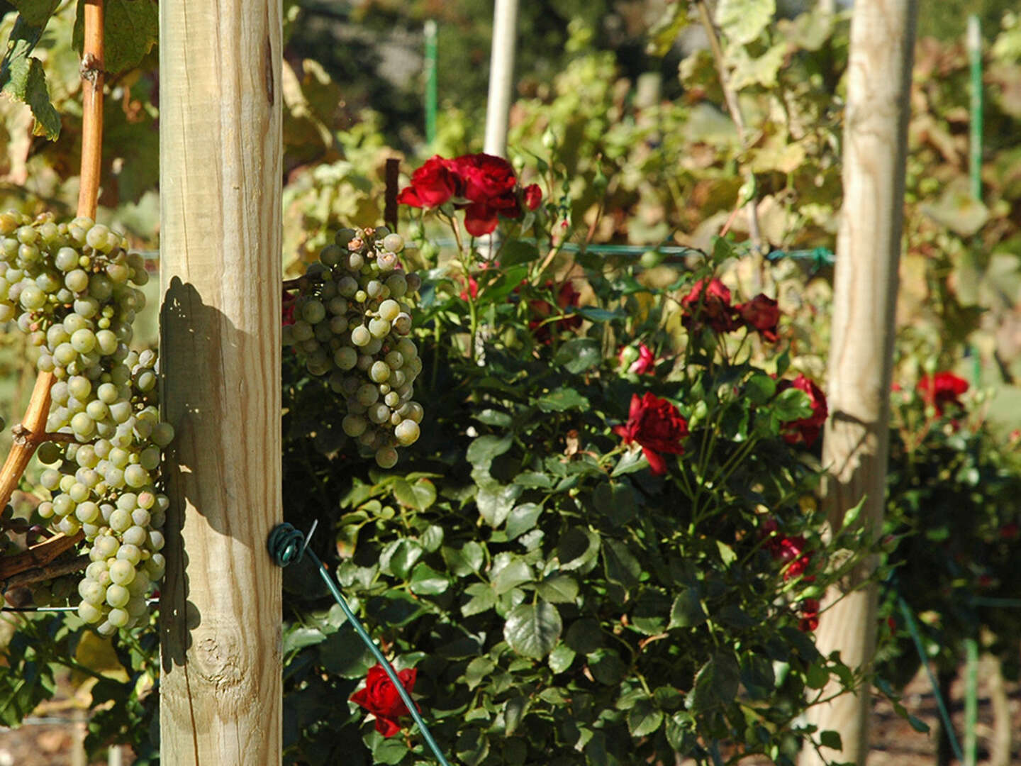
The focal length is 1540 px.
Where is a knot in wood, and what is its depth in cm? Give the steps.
Location: (220, 661)
Opposite edges: (208, 635), (230, 687)
Size in pixels = √((230 - 208)² + (687 - 635)²) = 56 px
Real size ≈ 3.8 cm
Depth = focal length · real size / size in pixels = 1540 · 3.8 / 56 = 104.5 cm
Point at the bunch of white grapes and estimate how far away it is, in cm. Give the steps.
Location: (362, 337)
Opposite edges: (342, 229), (385, 466)
Size in pixels = √((385 - 342)² + (466 - 229)²) = 241 px
Real size ≈ 16.7 cm
Depth = focal length · real size / size in pixels = 1540 · 16.7 / 241 = 106.7 cm
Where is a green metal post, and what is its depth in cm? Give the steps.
Location: (976, 102)
Opposite edges: (972, 14), (976, 198)
Size in pixels = √((976 - 972)² + (198 - 14)²) = 184 px
Real size ≈ 33.5 cm
Depth = focal length · real size / size in pixels = 1540 · 33.5 / 184 = 280.4 cm
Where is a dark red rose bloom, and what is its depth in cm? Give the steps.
Location: (654, 429)
Opposite edges: (637, 394), (666, 472)
Size in pixels = √((666 - 637)² + (472 - 394)²) = 83 px
Real size ≈ 6.8 cm
Depth = focal length · real size / size in pixels = 1540 · 6.8 / 83 = 126.2 cm
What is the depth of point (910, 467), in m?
2.039
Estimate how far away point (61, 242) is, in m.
0.964
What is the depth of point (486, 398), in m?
1.353
